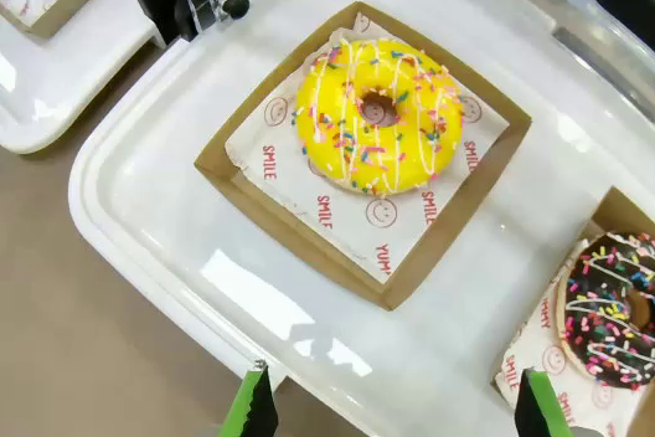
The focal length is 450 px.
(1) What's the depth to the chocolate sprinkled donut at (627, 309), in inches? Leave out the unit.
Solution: 9
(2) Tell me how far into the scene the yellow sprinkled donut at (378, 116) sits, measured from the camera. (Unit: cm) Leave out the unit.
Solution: 24
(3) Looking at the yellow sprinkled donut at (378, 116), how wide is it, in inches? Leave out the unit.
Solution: 4
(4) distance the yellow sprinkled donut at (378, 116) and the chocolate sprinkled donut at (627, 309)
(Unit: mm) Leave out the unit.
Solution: 177
